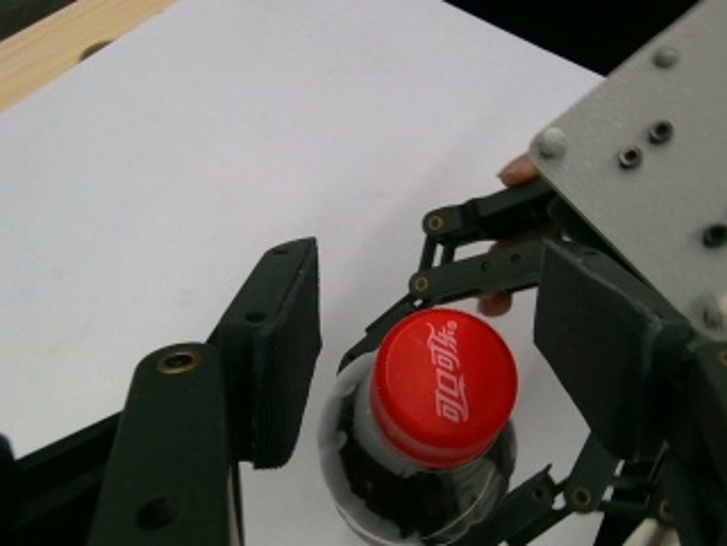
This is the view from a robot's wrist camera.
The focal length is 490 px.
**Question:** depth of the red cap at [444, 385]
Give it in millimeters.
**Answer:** 94 mm

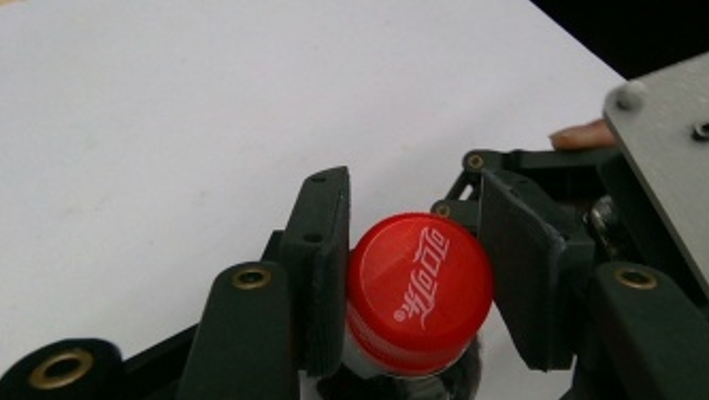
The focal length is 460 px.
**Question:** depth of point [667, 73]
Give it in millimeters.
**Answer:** 105 mm

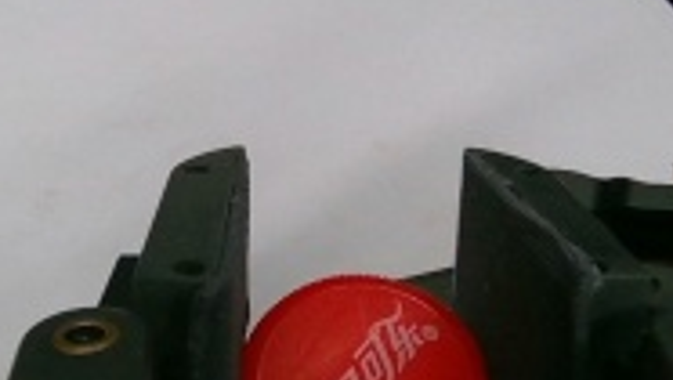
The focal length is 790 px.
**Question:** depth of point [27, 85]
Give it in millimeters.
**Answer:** 326 mm

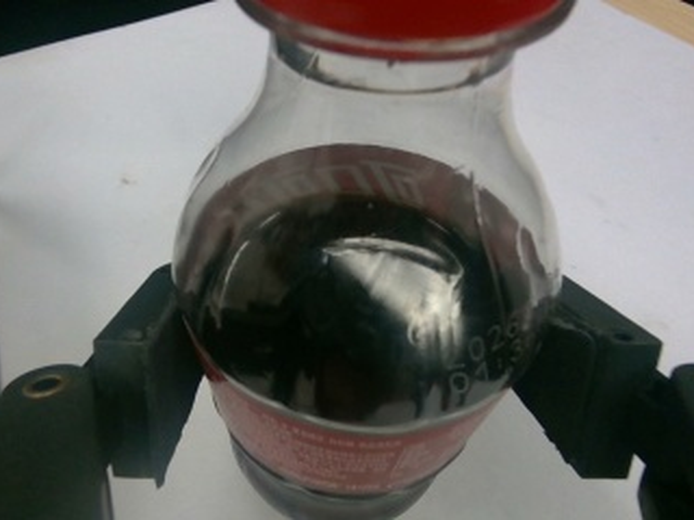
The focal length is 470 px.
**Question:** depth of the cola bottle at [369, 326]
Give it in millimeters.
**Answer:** 67 mm

